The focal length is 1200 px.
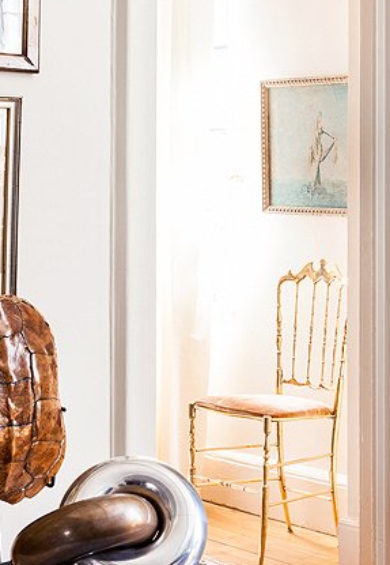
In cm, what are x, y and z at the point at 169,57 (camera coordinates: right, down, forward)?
(-10, -89, 475)

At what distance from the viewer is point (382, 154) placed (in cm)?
341

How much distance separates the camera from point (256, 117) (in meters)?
4.74

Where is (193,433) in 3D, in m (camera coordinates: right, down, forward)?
(0.00, 0.55, 4.42)

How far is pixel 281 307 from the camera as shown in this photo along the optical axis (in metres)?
4.65

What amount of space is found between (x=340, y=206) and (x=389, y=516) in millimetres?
1315

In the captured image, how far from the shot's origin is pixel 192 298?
4.78 metres

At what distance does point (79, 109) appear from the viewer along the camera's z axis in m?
2.70

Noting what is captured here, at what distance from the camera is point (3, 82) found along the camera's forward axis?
2586 millimetres

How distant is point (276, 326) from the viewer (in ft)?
15.2

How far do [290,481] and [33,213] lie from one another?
2.29 meters

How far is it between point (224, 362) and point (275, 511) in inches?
24.9

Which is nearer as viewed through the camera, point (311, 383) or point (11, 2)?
point (11, 2)

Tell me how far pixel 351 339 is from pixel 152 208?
112 cm

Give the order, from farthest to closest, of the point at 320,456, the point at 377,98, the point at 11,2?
the point at 320,456 > the point at 377,98 > the point at 11,2

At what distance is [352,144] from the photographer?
359 centimetres

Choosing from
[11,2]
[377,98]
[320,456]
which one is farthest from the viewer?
[320,456]

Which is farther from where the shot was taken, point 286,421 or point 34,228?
point 286,421

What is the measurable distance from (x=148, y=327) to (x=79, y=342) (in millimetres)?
172

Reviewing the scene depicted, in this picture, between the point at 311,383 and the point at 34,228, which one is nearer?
the point at 34,228

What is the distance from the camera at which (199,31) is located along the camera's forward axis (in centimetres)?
473

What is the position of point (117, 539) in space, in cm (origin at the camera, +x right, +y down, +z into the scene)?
(-9, 30, 141)

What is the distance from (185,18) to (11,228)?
2.34m
